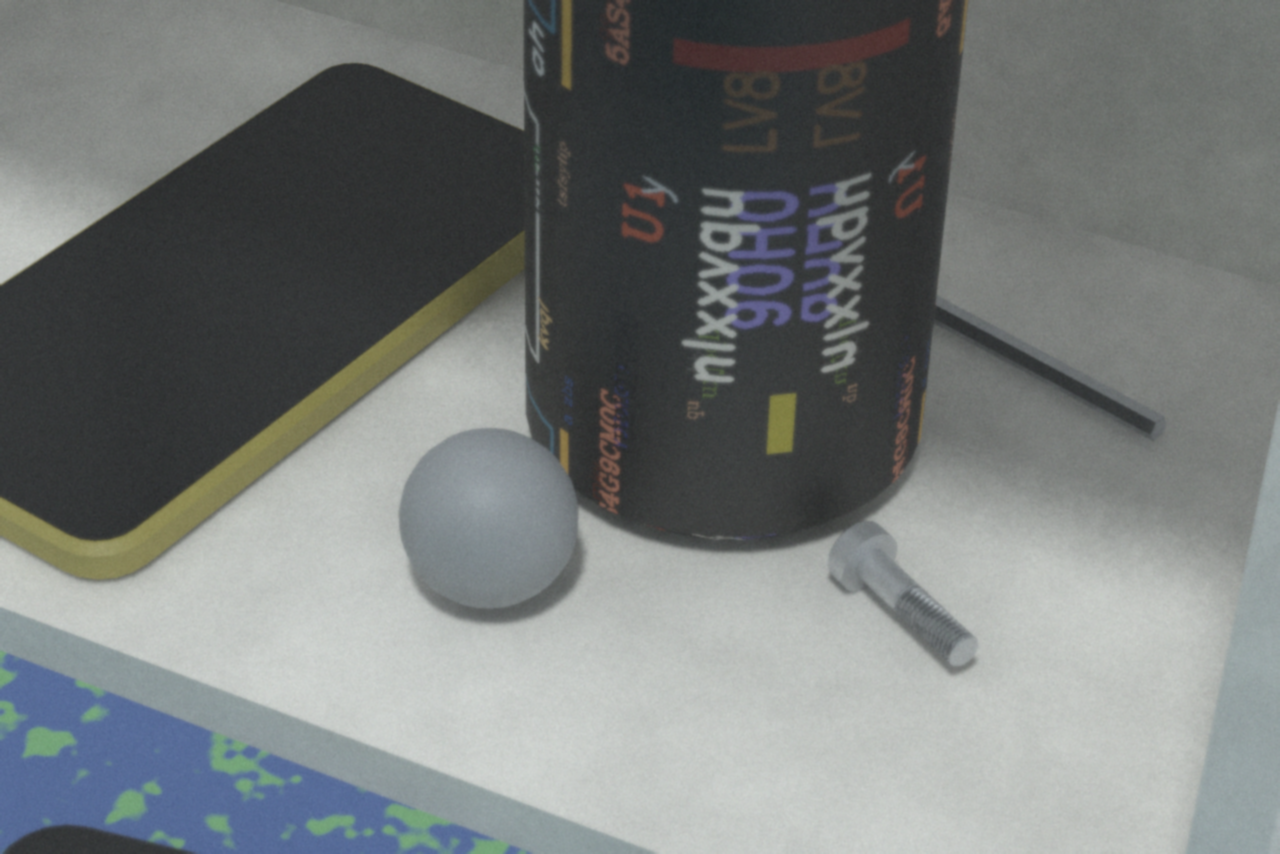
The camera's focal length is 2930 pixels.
| depth reading for pixel <960, 184> | 22.4 inches |
| distance from camera to pixel <823, 851> | 17.3 inches |
| depth order pixel <182, 150> vs the ball located at <488, 518> - farther | pixel <182, 150> |
| distance camera to pixel <804, 341> | 18.1 inches |
| the phone located at <243, 309> camera range | 20.7 inches |
| which nearer pixel <280, 7> or the bolt located at <878, 571> | the bolt located at <878, 571> |
| distance from camera to pixel <1029, 42> | 21.4 inches |
| pixel <298, 487> depth estimate | 19.7 inches |
